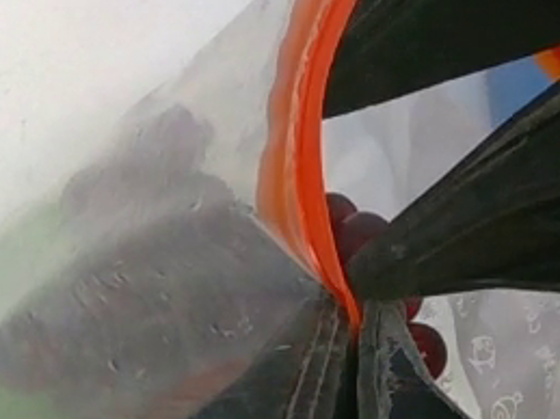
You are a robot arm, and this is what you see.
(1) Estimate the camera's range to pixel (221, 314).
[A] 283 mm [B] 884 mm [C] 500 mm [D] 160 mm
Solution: [D] 160 mm
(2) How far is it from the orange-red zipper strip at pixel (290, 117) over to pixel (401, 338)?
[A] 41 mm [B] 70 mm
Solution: [A] 41 mm
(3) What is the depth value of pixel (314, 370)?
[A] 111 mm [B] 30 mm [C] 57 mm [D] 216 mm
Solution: [A] 111 mm
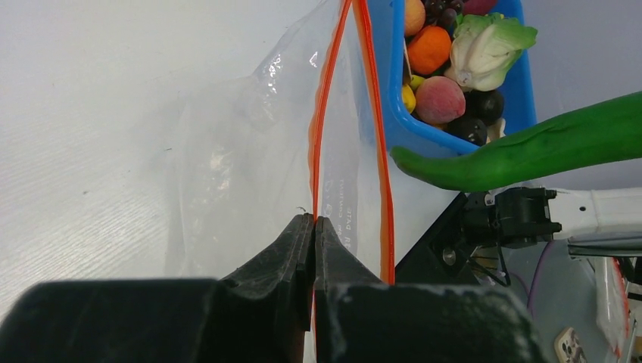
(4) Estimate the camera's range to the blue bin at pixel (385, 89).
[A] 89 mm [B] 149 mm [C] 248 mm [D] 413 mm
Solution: [D] 413 mm
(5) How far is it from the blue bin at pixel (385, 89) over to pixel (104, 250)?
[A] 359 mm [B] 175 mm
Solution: [A] 359 mm
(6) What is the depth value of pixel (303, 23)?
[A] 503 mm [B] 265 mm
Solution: [A] 503 mm
